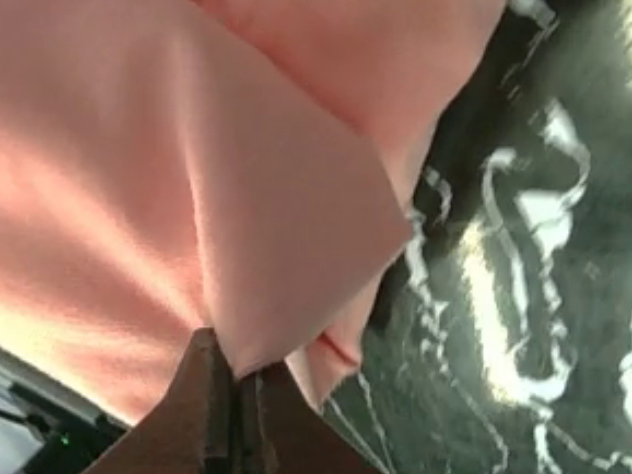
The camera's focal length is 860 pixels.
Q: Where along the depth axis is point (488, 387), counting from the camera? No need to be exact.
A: About 0.29 meters.
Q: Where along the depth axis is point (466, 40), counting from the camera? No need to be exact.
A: About 0.18 meters.
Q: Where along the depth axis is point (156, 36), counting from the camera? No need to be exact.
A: About 0.15 meters.
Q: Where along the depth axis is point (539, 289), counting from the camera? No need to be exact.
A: About 0.25 meters.
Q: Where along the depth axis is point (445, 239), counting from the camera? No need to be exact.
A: About 0.26 meters.
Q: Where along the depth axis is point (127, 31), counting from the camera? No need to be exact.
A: About 0.15 meters.
